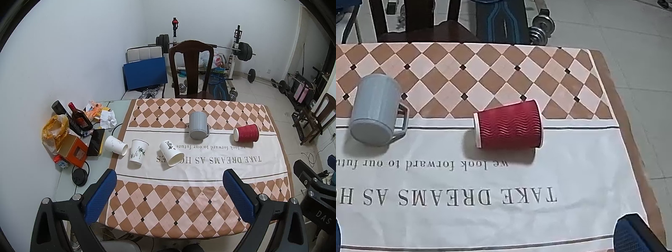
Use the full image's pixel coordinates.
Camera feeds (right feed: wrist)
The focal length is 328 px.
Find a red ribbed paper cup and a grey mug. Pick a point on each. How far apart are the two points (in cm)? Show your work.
Red ribbed paper cup: pixel (509, 125), depth ≈ 55.7 cm
Grey mug: pixel (377, 117), depth ≈ 53.2 cm
Difference across the image ≈ 22.4 cm
Depth difference = 55.7 − 53.2 = 2.5 cm
Total distance = √(difference across the image² + depth difference²) = √(22.4² + 2.5²) = 22.5 cm
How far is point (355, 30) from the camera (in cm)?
137.2
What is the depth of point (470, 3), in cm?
196.2
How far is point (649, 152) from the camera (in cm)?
154.9
